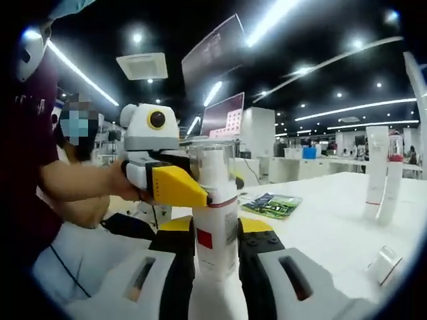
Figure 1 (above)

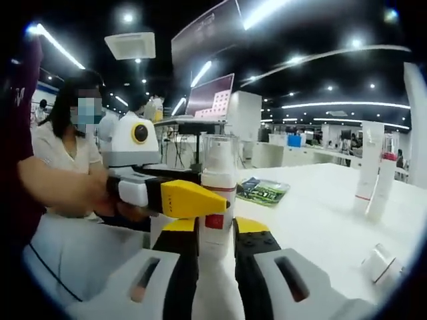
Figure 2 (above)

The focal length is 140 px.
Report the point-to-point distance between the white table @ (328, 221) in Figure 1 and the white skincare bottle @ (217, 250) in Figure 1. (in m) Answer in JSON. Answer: {"value_m": 0.249}
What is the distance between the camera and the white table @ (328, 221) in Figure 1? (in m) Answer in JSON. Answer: {"value_m": 0.190}
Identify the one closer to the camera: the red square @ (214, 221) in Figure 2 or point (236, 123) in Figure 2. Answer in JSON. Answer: {"value": "red square @ (214, 221) in Figure 2"}
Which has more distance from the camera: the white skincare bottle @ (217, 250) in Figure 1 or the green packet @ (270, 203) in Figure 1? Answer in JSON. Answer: {"value": "green packet"}
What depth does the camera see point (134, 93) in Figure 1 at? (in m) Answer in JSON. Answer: {"value_m": 3.502}
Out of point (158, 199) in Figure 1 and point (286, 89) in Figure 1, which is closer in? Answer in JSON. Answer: {"value": "point (158, 199) in Figure 1"}
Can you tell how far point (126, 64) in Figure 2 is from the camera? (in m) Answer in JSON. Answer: {"value_m": 2.523}
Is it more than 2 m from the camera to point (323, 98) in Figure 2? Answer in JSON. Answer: {"value": true}
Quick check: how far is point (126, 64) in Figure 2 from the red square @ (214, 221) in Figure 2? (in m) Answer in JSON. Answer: {"value_m": 4.144}
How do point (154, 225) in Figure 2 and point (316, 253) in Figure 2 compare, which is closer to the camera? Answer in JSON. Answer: {"value": "point (316, 253) in Figure 2"}
